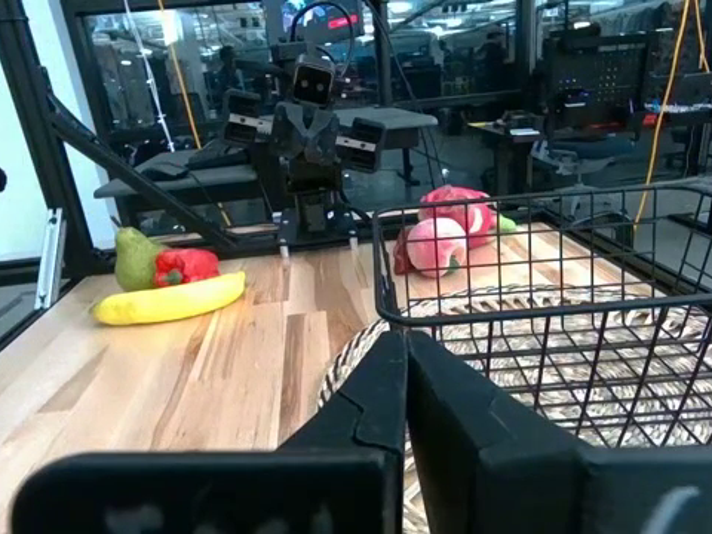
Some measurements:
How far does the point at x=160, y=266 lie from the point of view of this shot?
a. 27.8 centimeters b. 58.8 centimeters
b
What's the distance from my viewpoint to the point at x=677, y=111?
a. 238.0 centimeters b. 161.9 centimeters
a
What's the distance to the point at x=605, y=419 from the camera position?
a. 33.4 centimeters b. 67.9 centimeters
a
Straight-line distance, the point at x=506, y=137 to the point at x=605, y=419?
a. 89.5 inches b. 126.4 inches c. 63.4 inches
a
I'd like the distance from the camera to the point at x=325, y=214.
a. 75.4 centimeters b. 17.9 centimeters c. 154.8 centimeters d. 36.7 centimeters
a
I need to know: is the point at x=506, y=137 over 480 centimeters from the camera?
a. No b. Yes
a
